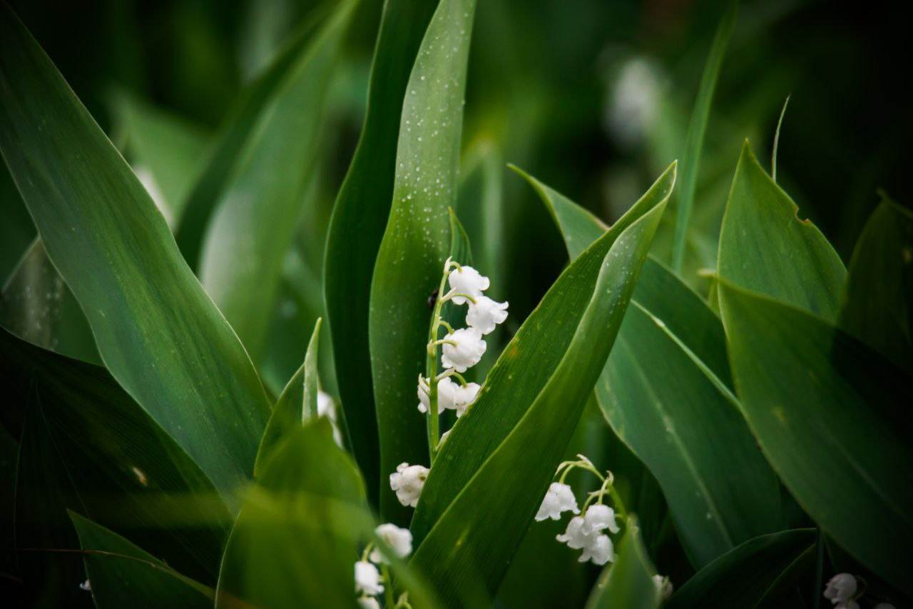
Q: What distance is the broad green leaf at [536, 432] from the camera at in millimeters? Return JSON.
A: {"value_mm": 209}
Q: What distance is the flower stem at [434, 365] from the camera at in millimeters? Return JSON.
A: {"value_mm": 224}
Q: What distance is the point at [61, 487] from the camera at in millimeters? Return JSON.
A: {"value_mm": 241}
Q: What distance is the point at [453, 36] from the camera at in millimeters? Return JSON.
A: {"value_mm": 266}
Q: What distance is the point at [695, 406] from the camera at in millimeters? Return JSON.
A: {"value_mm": 256}
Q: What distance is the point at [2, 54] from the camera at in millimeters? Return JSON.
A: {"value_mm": 239}
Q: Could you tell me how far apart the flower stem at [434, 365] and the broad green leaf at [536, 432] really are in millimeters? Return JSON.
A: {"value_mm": 27}
